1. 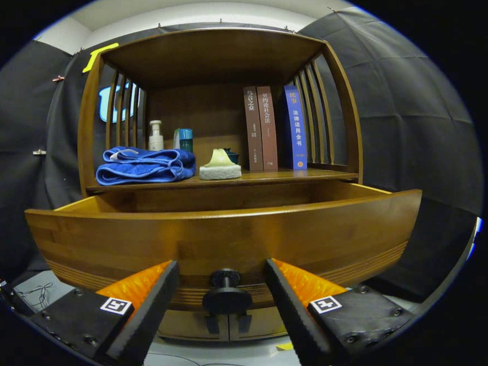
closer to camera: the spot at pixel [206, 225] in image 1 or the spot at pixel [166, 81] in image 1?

The spot at pixel [206, 225] in image 1

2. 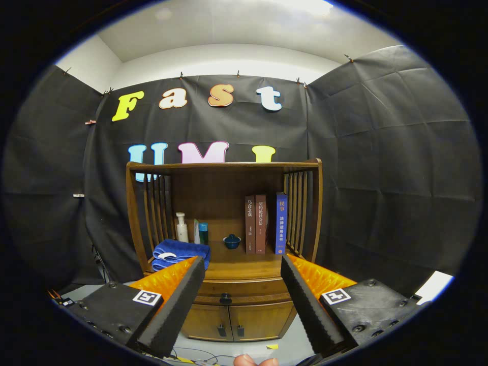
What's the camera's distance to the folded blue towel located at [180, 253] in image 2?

477 mm

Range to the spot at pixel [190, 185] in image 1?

272 mm

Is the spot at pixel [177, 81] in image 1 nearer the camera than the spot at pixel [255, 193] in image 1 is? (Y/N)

N

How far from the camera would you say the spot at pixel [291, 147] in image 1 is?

464 mm

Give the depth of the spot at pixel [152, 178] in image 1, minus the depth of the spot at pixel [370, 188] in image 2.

-433 mm

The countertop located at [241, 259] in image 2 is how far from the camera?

557 mm

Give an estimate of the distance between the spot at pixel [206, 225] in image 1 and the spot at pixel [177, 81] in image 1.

612 mm

